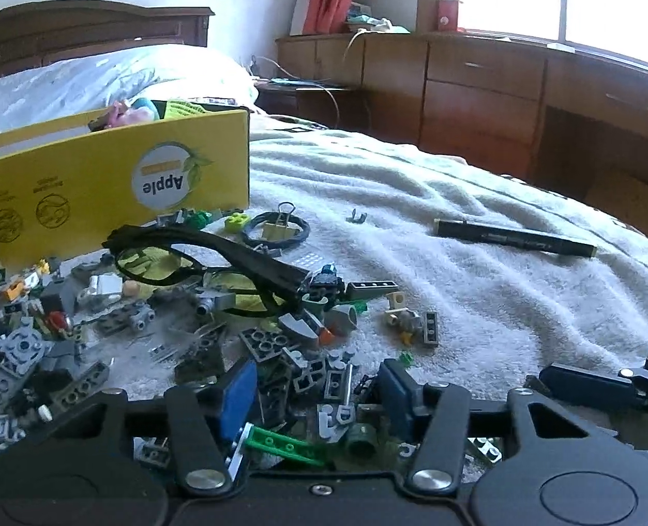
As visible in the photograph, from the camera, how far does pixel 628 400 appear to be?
136 mm

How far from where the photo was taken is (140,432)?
83 mm

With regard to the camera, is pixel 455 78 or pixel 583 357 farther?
pixel 455 78

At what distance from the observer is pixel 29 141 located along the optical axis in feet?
1.36

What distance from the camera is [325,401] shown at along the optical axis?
152mm

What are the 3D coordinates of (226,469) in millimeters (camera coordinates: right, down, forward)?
(-18, 37, 61)

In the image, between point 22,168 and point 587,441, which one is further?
point 22,168

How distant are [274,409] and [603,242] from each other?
37.5 cm

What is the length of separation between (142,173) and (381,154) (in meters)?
0.41

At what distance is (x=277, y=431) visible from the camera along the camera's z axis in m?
0.14

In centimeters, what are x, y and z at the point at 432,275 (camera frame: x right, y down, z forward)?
(7.2, 0.8, 25.1)

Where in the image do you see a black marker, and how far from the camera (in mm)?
(514,237), 302 mm

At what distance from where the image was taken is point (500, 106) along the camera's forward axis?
1216mm

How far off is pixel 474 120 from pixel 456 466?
1.49 m

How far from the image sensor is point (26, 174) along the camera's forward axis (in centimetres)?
20.6

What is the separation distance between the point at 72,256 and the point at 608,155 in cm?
148.9

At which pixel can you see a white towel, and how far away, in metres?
(503, 285), 0.237 metres

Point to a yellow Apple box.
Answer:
[105, 191]

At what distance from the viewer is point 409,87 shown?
4.938 feet
